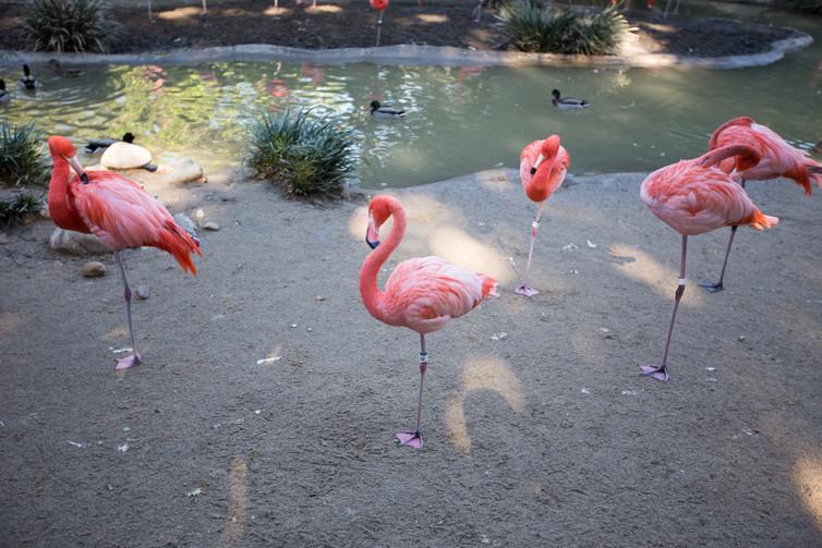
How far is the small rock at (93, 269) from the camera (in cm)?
477.0
